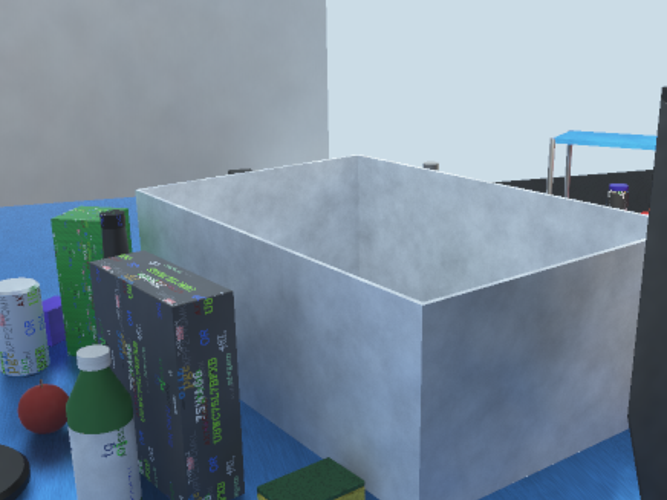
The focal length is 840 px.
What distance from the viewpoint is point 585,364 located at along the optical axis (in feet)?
2.863

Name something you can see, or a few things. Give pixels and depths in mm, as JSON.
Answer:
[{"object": "box", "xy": [175, 373], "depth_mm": 751}, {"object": "bottle", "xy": [103, 444], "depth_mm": 748}, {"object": "sponge", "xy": [311, 496], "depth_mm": 782}, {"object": "can", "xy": [19, 327], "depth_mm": 1073}]

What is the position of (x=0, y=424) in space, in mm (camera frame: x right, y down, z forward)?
(-396, 207, 973)

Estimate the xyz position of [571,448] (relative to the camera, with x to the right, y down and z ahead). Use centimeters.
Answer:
(25.1, 21.0, 89.3)

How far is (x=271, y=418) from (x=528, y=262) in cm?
41.3

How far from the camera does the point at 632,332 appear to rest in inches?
35.86

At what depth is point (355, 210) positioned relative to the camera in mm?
1419

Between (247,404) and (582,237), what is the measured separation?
0.463 m

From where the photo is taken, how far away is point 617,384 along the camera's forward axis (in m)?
0.917

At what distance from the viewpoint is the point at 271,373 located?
3.120 feet

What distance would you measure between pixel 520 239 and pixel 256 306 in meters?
0.397

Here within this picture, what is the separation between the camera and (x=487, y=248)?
1.195 meters

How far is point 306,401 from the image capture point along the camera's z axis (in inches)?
35.36

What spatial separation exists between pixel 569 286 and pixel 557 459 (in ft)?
0.629

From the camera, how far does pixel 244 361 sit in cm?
100.1
